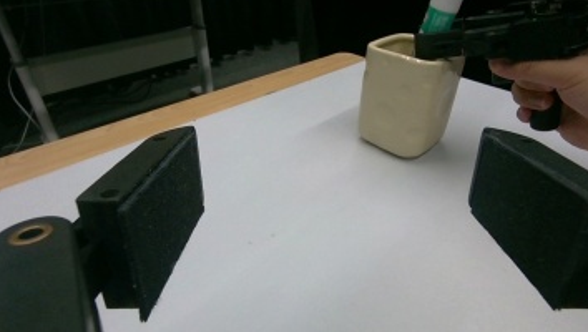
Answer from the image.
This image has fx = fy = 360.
Tell me if the cream cup at <406, 93> is beyond 55 cm from the camera. True or false?
Answer:
False.
Could you estimate how far the point at <211, 108> is from the camera?
Answer:
The camera depth at the point at <211, 108> is 51.4 cm.
How much farther away does the point at <329, 102> sit than the point at <397, 279>?
Answer:
The depth of the point at <329, 102> exceeds that of the point at <397, 279> by 24.4 cm.
Depth reading at the point at <80, 102>?
Answer:
The point at <80, 102> appears at a camera distance of 197.2 cm.
Hey, which is nearer the camera, the point at <27, 62> or the point at <75, 191>?
Answer:
Weighing the point at <27, 62> against the point at <75, 191> for camera distance, the nearer is the point at <75, 191>.
Estimate depth: the point at <142, 268>.
Answer:
The depth of the point at <142, 268> is 7.7 cm.
